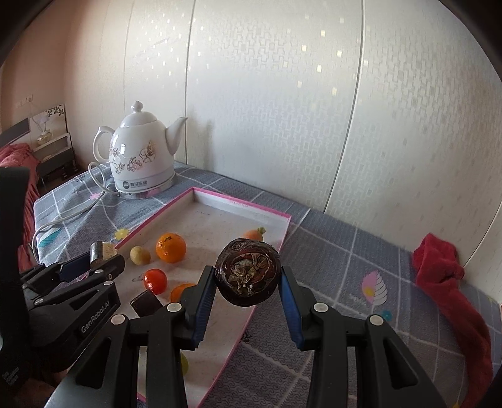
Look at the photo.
- viewer distance to the dark brown round fruit located at (248,271): 4 in
